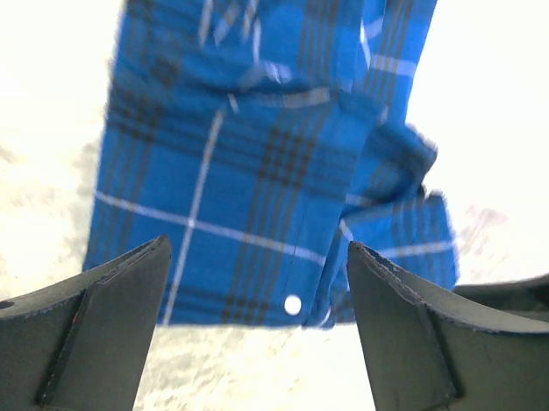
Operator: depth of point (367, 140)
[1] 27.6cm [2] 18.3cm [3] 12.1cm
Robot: [1] 27.6cm
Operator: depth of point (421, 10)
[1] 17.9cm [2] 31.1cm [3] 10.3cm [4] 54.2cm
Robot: [2] 31.1cm
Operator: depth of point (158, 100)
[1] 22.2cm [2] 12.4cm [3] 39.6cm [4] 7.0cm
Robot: [1] 22.2cm
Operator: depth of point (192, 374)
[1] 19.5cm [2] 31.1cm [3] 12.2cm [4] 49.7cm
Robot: [2] 31.1cm
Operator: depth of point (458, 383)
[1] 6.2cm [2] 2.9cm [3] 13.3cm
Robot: [1] 6.2cm
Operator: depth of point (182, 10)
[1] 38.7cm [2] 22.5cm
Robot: [2] 22.5cm
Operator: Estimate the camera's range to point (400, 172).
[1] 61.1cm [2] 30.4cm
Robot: [2] 30.4cm
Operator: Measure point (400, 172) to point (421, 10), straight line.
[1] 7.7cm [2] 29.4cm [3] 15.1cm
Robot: [3] 15.1cm
